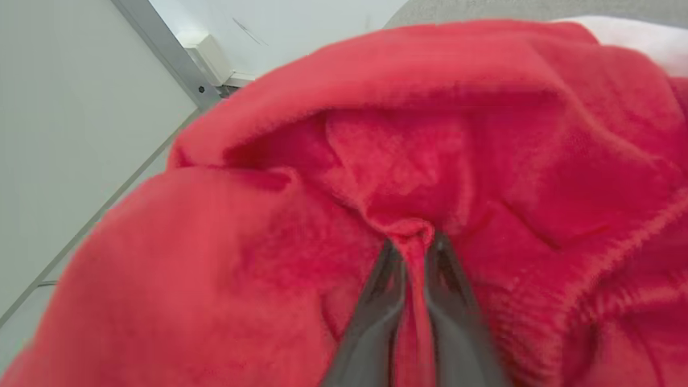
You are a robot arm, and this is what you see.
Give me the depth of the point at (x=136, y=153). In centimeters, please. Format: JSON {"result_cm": 73.6}
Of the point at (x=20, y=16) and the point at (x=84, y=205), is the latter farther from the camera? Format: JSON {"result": true}
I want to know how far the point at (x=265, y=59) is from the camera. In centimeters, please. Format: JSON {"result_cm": 73.6}
